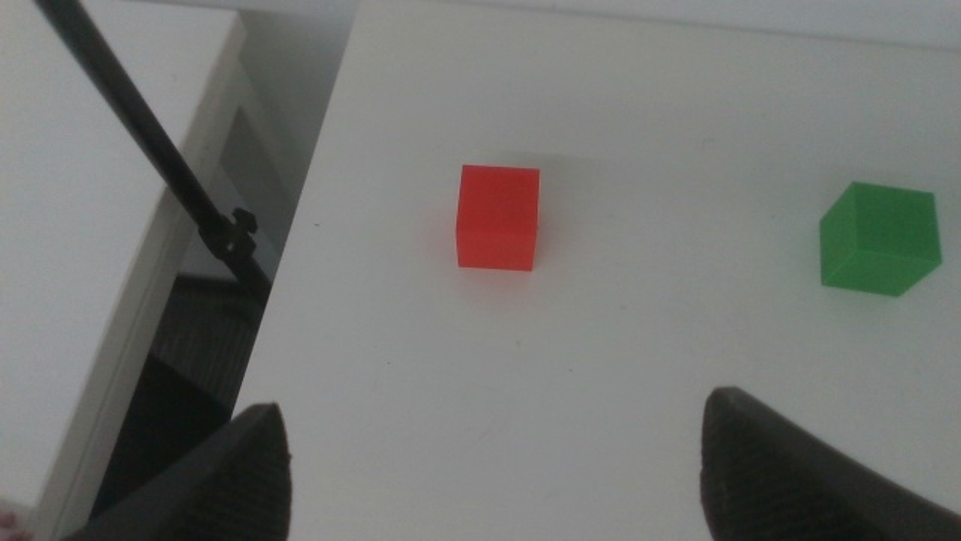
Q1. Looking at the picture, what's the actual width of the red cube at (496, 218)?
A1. 50 millimetres

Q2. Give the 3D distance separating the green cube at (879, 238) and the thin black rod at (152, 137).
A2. 439 millimetres

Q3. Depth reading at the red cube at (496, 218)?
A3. 414 millimetres

